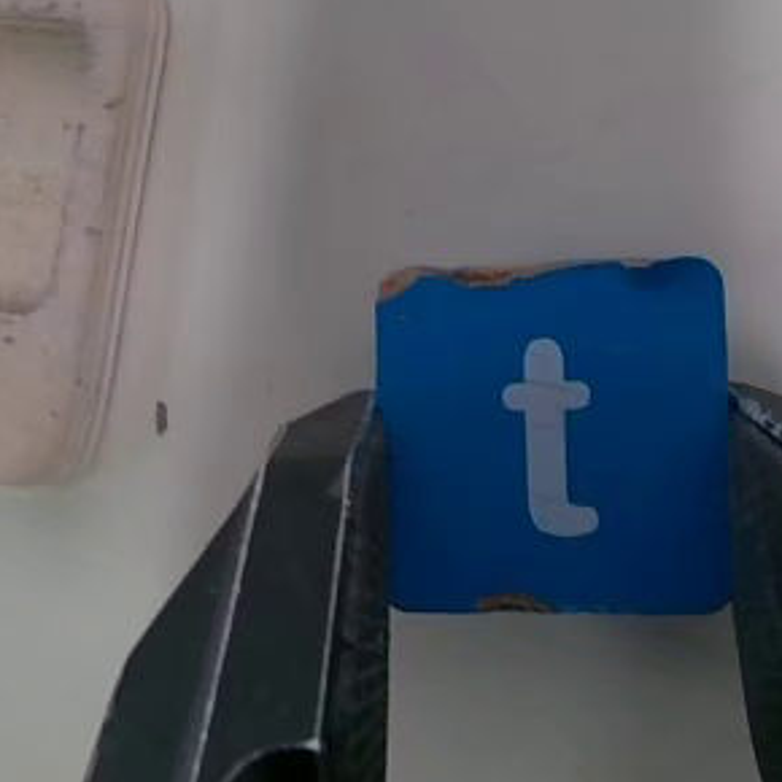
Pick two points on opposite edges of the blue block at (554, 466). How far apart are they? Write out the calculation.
True span ≈ 3.0 cm
Endpoints: (549, 271), (558, 608)
Apparent span = sqrt((558 - 549)^2 + (608 - 271)^2) = 337 px
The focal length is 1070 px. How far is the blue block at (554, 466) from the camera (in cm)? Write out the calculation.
Distance = focal length * true span / apparent span = 1070 * 3.0 / 337 = 9.5 cm
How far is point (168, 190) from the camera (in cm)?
11.9
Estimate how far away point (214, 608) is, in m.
0.068
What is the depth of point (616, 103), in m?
0.108
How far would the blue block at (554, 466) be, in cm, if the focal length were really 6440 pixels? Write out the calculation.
Distance = focal length * true span / apparent span = 6440 * 3.0 / 337 = 57.3 cm
